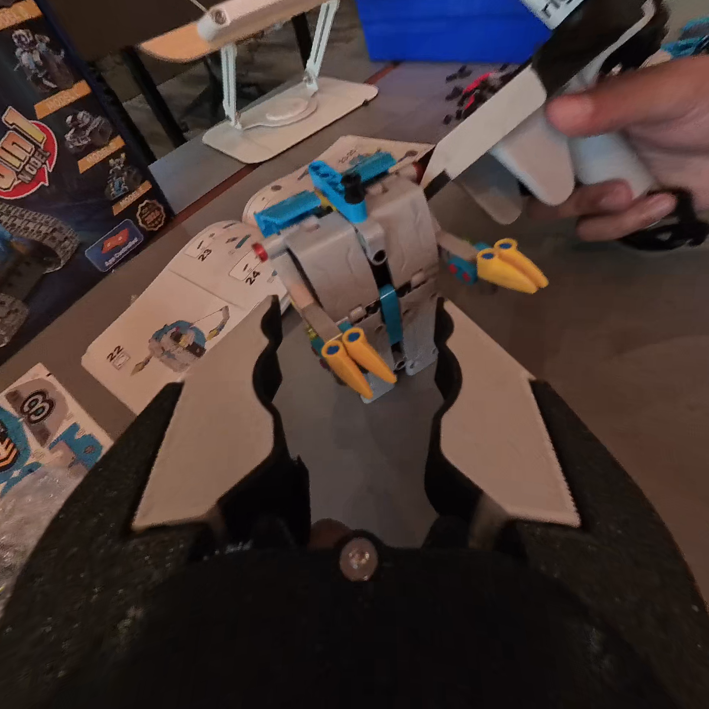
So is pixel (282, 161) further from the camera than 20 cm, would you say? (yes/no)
yes
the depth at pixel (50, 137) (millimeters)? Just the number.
264
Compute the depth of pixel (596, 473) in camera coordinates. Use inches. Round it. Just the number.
3
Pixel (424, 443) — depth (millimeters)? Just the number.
193
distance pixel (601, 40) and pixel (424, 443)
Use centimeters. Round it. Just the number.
20
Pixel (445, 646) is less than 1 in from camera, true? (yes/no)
no
